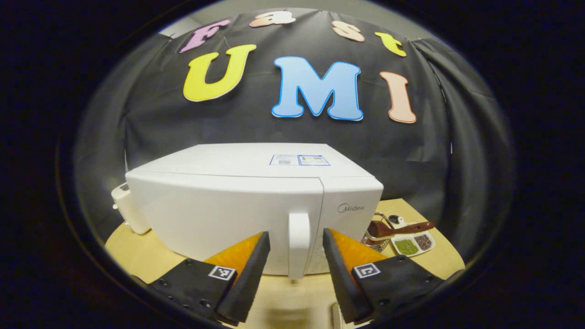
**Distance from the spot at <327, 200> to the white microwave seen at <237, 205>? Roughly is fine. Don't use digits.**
ten centimetres

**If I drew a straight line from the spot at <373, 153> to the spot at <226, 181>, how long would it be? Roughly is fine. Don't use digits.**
fifty-seven centimetres

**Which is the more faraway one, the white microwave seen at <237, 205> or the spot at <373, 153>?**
the spot at <373, 153>

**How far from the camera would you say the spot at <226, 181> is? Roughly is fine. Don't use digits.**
fifteen centimetres

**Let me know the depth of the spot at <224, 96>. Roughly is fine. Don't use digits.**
forty-six centimetres

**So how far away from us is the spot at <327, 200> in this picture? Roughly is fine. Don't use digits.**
fifteen centimetres

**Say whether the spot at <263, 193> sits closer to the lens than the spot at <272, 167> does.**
yes

